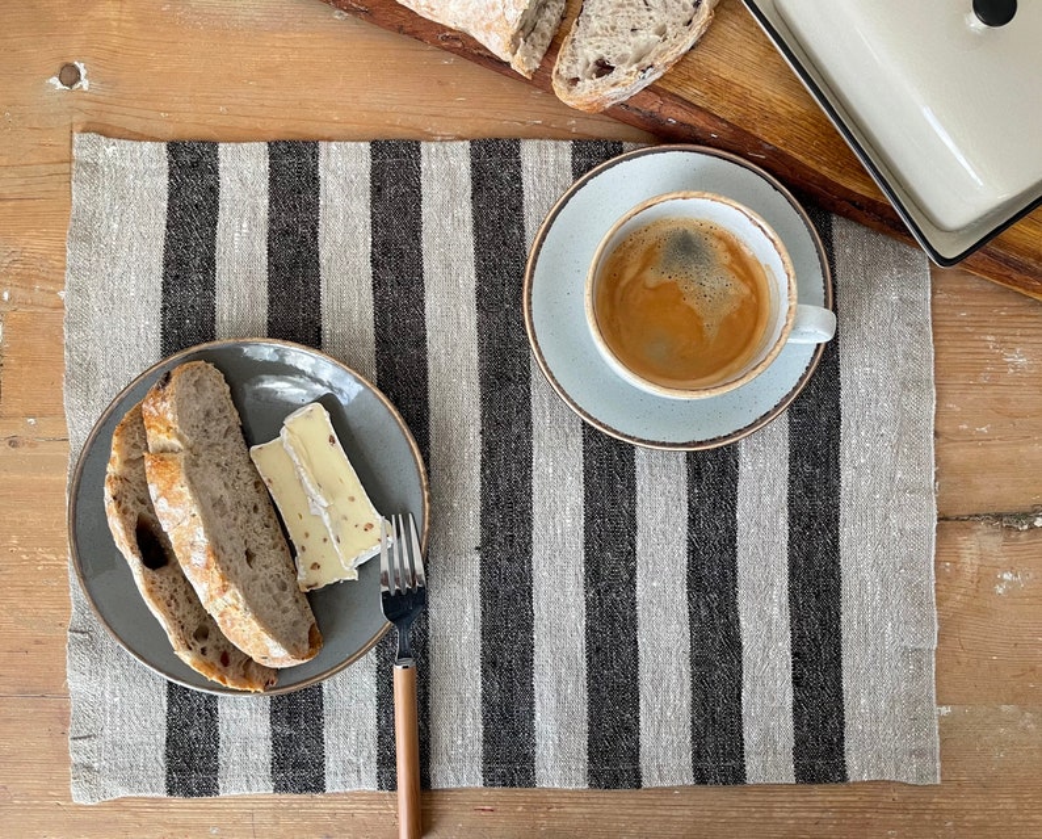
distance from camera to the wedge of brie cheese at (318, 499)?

About 0.679 meters

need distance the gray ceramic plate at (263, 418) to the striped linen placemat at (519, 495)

About 0.138 meters

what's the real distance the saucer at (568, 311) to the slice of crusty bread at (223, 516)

About 0.197 meters

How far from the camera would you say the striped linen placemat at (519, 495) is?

About 0.711 meters

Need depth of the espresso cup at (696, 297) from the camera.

About 0.666 meters

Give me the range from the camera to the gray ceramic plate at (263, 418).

About 0.690 meters

